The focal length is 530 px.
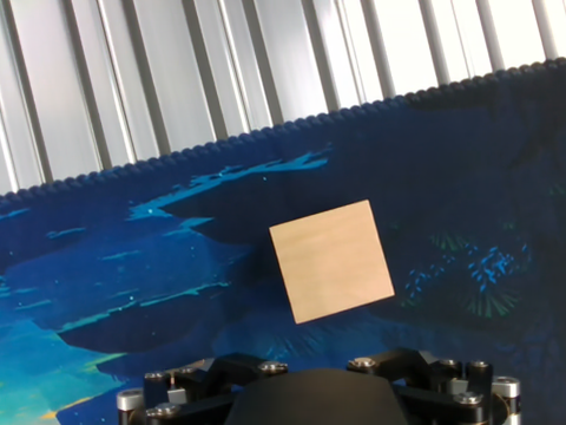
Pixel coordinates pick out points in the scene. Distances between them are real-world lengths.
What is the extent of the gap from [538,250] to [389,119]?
141mm

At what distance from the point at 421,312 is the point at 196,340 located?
6.21 inches

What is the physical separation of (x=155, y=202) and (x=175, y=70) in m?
0.092

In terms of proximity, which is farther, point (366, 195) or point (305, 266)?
point (366, 195)

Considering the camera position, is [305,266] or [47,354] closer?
[305,266]

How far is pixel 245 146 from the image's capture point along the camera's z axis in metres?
0.373

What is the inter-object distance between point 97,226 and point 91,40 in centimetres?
12.6

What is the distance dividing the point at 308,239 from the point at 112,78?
0.181m

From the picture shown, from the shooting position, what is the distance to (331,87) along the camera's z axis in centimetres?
37.4

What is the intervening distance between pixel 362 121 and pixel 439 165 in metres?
0.063

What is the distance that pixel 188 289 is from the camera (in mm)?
371

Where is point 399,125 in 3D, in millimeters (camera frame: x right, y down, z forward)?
(82, -61, 372)

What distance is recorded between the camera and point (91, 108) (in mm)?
375

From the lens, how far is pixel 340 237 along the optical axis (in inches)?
12.24

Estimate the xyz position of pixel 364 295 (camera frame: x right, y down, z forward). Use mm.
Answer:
(48, 49, 310)

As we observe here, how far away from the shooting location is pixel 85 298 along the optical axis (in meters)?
0.371

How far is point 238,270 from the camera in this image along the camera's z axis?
0.371 m

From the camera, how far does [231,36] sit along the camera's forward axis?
37.5cm

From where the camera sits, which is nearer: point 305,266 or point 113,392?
point 305,266

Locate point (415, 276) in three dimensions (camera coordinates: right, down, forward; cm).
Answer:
(9.3, 4.5, 36.9)

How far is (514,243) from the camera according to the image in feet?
1.210
